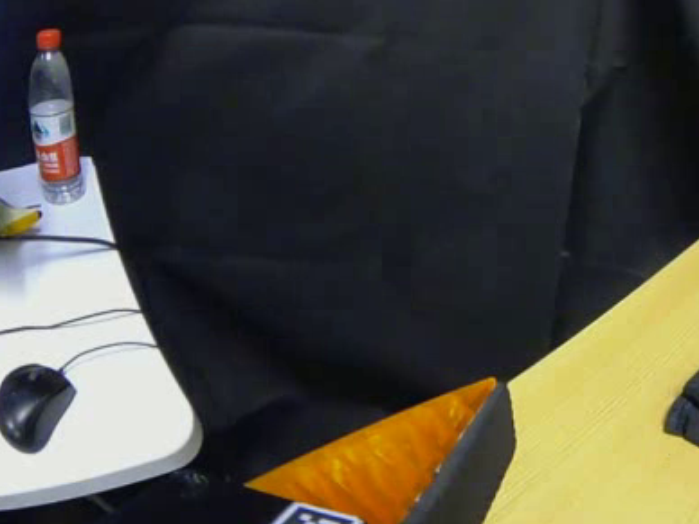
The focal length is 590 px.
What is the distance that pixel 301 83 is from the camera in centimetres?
72.8

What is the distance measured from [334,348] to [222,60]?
20.84 inches

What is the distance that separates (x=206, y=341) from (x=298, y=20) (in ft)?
1.845

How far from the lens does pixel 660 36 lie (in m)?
0.645

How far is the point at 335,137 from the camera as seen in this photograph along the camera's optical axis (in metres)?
0.772

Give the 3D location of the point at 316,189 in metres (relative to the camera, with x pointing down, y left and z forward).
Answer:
(-0.109, 0.049, 0.816)

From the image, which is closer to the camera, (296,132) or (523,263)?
(296,132)

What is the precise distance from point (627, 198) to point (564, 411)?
519mm

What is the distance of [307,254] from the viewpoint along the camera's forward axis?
873 mm

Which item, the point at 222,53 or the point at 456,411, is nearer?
the point at 456,411

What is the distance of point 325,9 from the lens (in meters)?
0.675

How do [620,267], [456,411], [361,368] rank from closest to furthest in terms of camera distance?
[456,411]
[620,267]
[361,368]

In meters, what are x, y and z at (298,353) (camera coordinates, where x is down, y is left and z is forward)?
(0.171, 0.098, 0.975)

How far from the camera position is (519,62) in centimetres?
72.2

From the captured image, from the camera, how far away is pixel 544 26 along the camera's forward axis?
2.275 feet

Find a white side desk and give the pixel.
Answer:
(94, 404)

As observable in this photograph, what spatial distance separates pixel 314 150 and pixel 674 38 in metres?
0.529

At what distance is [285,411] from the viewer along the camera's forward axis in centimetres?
103.0
